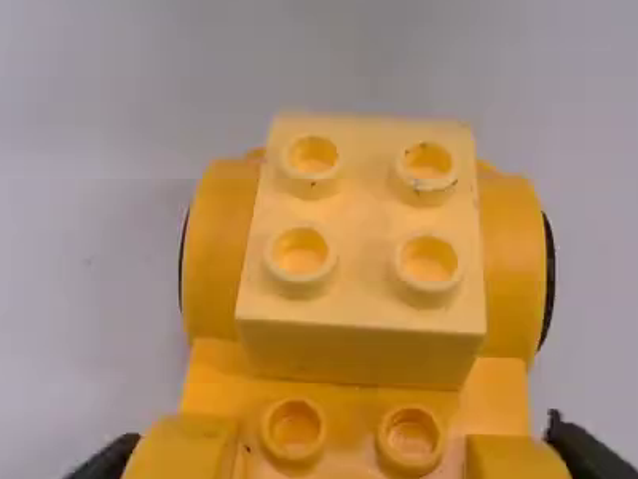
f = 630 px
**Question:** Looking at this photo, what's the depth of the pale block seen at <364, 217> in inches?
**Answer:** About 3.4 inches

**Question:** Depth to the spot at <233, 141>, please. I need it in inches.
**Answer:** About 5.9 inches

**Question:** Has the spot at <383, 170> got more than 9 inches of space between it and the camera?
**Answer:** Nope

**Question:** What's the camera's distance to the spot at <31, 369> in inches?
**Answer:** About 4.6 inches

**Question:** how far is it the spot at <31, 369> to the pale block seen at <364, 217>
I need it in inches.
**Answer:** About 2.8 inches

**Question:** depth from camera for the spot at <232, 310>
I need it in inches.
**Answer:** About 3.7 inches

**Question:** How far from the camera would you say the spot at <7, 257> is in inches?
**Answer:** About 5.1 inches

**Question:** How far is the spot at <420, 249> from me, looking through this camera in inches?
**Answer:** About 3.2 inches

